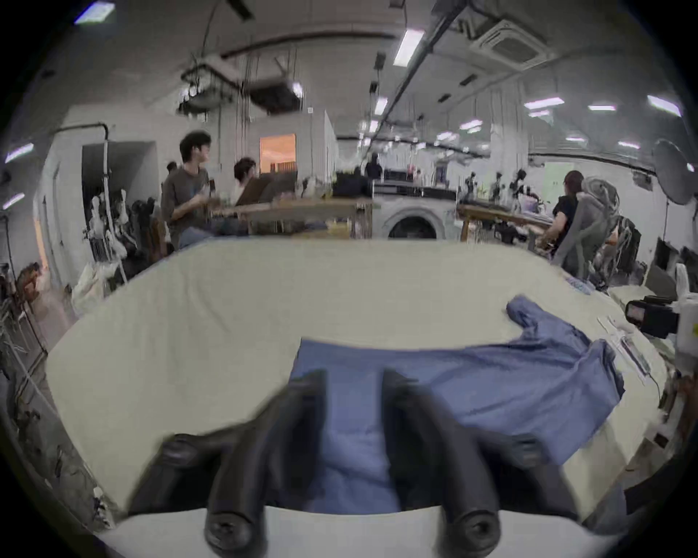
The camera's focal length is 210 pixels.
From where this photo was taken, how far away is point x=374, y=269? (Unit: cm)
65.5cm
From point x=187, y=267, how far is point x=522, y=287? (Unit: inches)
48.2in
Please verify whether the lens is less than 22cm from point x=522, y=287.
nope
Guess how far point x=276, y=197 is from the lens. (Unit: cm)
134.1cm
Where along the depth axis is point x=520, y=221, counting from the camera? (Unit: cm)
122.6cm
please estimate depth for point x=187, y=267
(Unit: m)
0.661m
